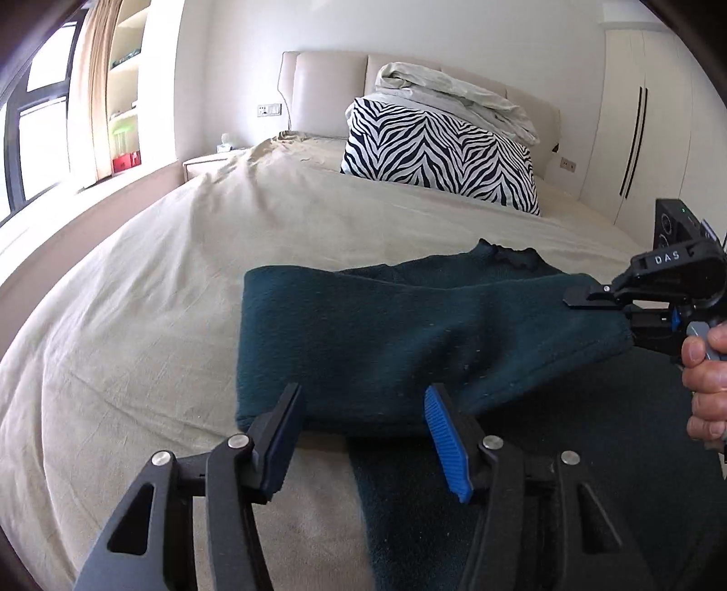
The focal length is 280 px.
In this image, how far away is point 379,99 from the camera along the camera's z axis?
2.242 feet

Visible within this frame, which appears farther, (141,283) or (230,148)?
(230,148)

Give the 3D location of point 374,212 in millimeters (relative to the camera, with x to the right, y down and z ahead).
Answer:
(17, -165, 436)

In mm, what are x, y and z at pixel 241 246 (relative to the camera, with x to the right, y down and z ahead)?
(-147, -81, 306)

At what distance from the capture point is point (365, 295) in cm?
19.8

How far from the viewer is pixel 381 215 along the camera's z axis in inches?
16.98

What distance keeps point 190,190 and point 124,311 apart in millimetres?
439

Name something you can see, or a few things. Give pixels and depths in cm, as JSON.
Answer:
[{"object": "bed", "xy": [181, 272], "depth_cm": 25.4}, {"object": "zebra pillow", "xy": [436, 154], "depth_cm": 64.1}, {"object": "headboard", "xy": [327, 91], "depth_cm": 126.2}]

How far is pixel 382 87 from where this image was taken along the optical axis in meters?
0.720

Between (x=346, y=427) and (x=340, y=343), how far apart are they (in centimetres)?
5.2

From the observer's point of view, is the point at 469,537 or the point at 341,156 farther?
the point at 341,156

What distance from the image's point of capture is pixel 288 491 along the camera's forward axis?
0.123 metres

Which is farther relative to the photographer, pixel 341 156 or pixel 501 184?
pixel 341 156

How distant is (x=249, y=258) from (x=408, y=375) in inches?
8.83

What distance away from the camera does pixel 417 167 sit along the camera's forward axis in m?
0.652

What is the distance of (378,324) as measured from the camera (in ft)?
0.592

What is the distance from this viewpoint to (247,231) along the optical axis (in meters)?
0.342

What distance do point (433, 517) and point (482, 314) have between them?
0.136 m
